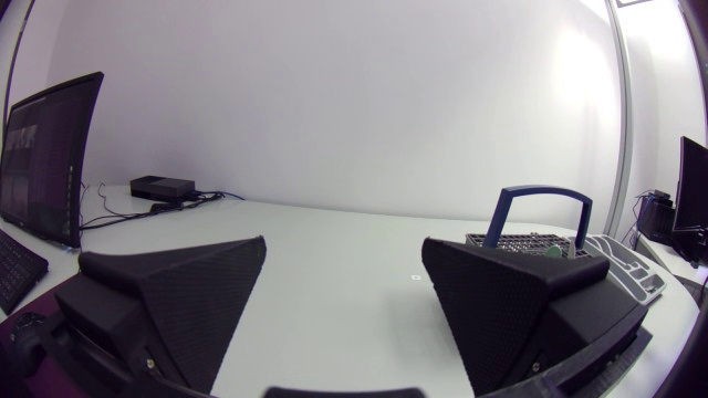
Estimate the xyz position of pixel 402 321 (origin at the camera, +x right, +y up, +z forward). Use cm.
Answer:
(8.4, -20.2, 31.2)

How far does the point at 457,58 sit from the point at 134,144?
128.5 centimetres

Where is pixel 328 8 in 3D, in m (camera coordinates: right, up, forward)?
(-0.050, 0.558, 0.675)

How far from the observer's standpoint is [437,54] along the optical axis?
0.70m

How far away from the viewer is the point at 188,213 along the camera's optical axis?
0.61 meters

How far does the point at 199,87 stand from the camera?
73.5 cm

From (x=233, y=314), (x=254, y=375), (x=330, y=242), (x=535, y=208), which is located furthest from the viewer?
(x=535, y=208)

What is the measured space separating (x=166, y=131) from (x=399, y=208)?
90.2 cm

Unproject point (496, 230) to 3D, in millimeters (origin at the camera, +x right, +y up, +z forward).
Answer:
(181, -60, 255)

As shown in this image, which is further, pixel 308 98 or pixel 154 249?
pixel 308 98

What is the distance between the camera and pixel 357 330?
0.29 meters

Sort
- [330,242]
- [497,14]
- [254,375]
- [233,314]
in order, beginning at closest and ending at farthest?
[233,314] → [254,375] → [330,242] → [497,14]

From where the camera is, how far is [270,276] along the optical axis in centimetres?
39.5

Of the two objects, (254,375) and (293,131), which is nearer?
(254,375)

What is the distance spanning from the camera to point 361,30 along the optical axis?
0.69 meters

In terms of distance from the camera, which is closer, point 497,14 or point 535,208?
point 497,14

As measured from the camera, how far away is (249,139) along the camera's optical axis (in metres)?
0.77

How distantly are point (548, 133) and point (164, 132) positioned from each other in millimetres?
1496

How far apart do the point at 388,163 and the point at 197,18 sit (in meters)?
0.89

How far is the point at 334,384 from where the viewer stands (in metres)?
0.20

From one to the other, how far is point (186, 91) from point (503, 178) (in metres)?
1.19

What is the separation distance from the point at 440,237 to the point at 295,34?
2.461 ft

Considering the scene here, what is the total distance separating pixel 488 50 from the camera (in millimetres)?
686
